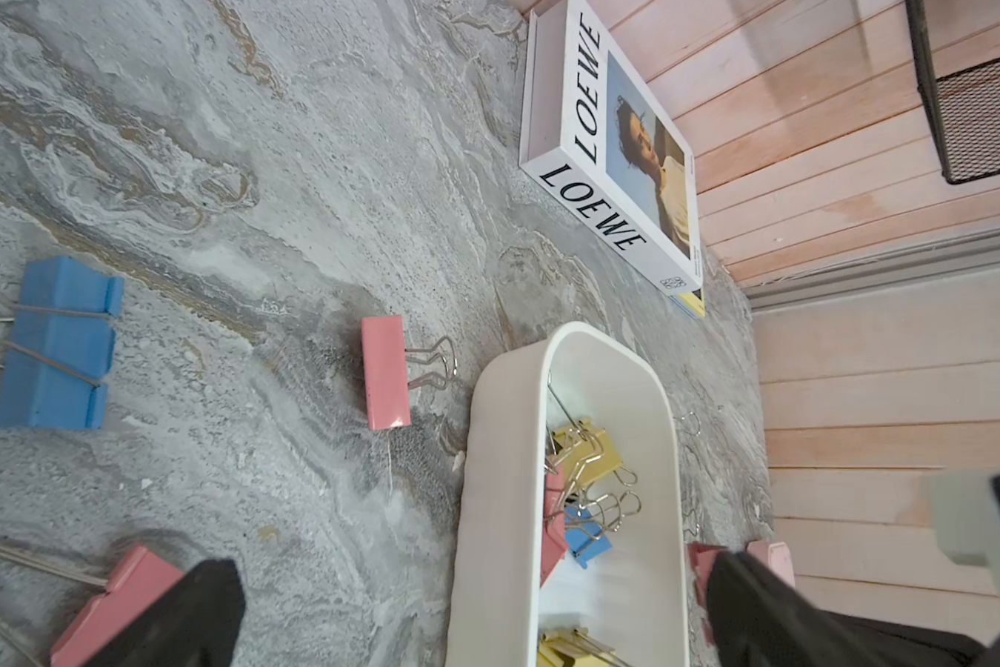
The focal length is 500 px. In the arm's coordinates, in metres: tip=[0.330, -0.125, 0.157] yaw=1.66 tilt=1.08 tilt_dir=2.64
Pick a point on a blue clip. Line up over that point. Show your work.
Blue clip: pixel (57, 343)
Where the gripper would land: (200, 531)
Gap right in the image ~ -0.058 m
Gap up in the image ~ 0.054 m
Image right, in the arm's axes = (cos(yaw), sin(yaw)) = (cos(1.66), sin(1.66)) = (-0.089, 0.996)
Image up, in the arm's axes = (-sin(yaw), cos(yaw)) = (-0.996, -0.089)
Move = gap right * image right + gap up * image up = -0.058 * (-0.089, 0.996) + 0.054 * (-0.996, -0.089) = (-0.049, -0.063) m
New position = tip + move = (0.330, -0.125) + (-0.049, -0.063) = (0.281, -0.188) m
Distance to move = sqrt((-0.049)**2 + (-0.063)**2) = 0.080 m
Lined up before the move (within 0.02 m)? 0.080 >= 0.02, so no
